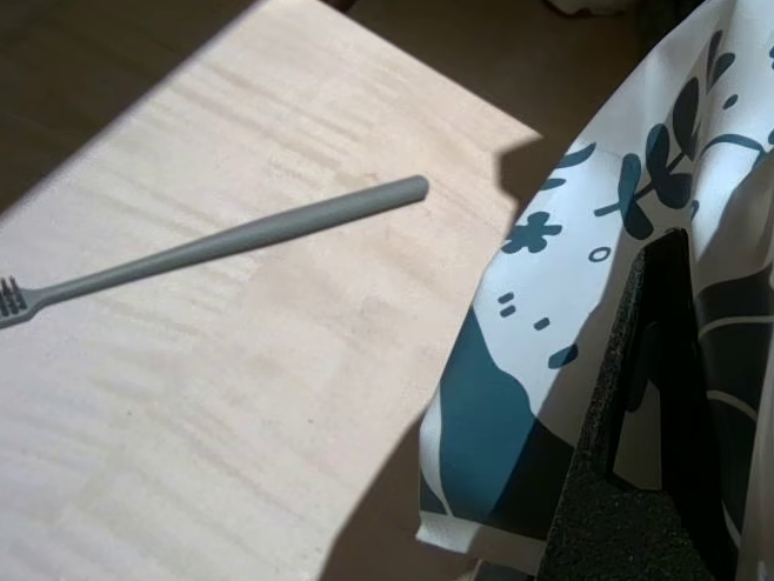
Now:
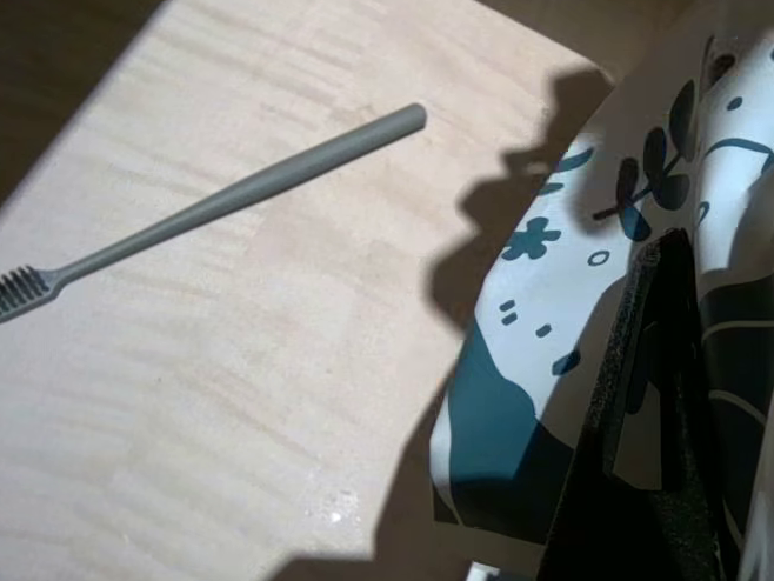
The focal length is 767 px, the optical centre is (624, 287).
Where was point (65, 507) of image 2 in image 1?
[0, 543]
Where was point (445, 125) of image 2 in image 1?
[444, 200]
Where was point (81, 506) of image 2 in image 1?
[20, 543]
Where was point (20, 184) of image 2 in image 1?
[13, 205]
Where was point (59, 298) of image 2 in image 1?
[34, 319]
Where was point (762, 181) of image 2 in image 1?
moved
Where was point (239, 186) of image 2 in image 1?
[238, 230]
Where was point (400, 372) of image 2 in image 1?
[385, 429]
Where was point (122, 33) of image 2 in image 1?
[141, 83]
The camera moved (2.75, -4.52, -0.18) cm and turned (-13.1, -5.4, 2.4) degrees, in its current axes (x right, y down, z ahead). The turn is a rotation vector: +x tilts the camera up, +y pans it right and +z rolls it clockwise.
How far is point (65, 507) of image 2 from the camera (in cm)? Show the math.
Same point in image 1: (0, 543)
Lens distortion: small
Corrected for the turn = (0, 543) rotated by (13.1, 5.4, -2.4) degrees = (144, 370)
Shift in y = 370 - 507 = -137 px
Pixels from centre = 370 - 287 = 83 px
Depth = (focal length × move down - pixels from centre × move ahead) / shift = (767 × (-4.52) - 83 × (-0.18)) / (-137) = (-3466.84 - (-14.94)) / (-137) = -3451.9 / (-137) = 25.2 cm
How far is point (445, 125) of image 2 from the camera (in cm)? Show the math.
Same point in image 1: (444, 200)
Lens distortion: small
Corrected for the turn = (444, 200) rotated by (13.1, 5.4, -2.4) degrees = (504, 24)
Shift in y = 24 - 125 = -101 px
Pixels from centre = 24 - 287 = -263 px
Depth = (focal length × move down - pixels from centre × move ahead) / shift = (767 × (-4.52) - (-263) × (-0.18)) / (-101) = (-3466.84 - 47.34) / (-101) = -3514.18 / (-101) = 34.8 cm
